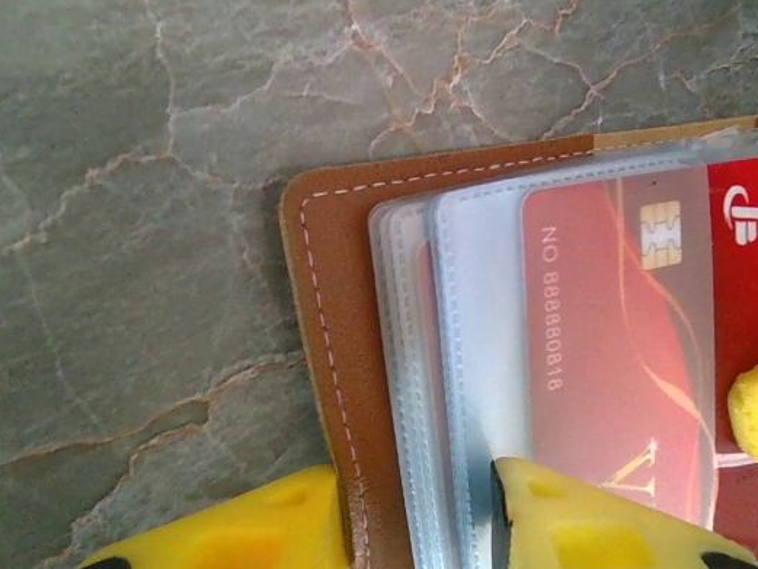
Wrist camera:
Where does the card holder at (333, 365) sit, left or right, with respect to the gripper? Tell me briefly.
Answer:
To center on the card holder at (333, 365), the arm must translate left.
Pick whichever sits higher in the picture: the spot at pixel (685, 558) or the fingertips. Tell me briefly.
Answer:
In the picture, the fingertips appear higher than the spot at pixel (685, 558).
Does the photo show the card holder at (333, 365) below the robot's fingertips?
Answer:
No.
